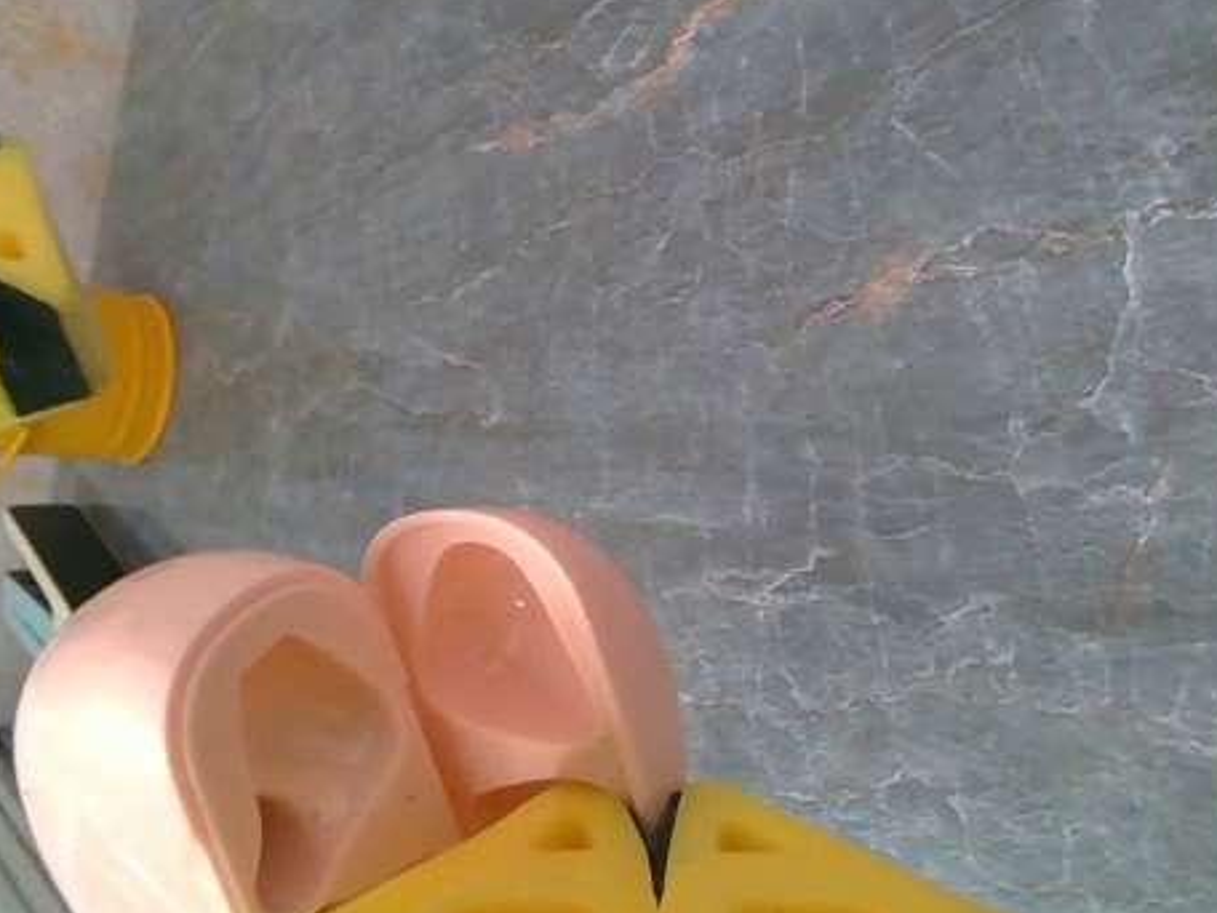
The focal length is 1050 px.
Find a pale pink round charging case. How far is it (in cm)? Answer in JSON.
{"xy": [257, 732], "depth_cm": 7.6}
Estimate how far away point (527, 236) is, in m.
0.367
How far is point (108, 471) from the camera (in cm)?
58.9
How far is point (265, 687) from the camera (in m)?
0.077
